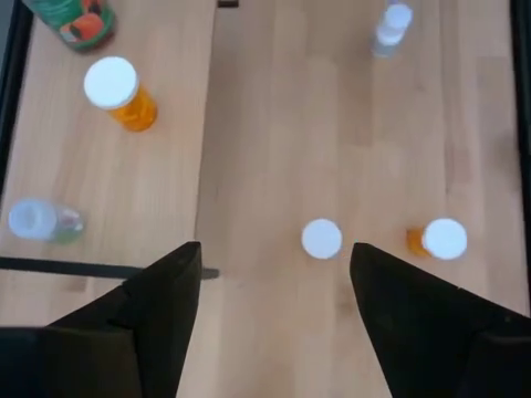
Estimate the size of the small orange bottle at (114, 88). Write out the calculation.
Actual size ~ 7.2 cm
Opposite edges: (97, 61), (140, 130)
Apparent size = sqrt((140 - 97)**2 + (130 - 61)**2) = 81 px
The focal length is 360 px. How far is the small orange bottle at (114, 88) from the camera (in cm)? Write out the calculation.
Depth = focal length * actual size / apparent size = 360 * 7.2 / 81 = 32.0 cm
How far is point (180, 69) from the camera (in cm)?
37.3
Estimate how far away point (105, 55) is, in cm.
38.1
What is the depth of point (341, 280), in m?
0.46
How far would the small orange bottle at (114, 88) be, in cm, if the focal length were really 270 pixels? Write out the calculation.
Depth = focal length * actual size / apparent size = 270 * 7.2 / 81 = 24.0 cm
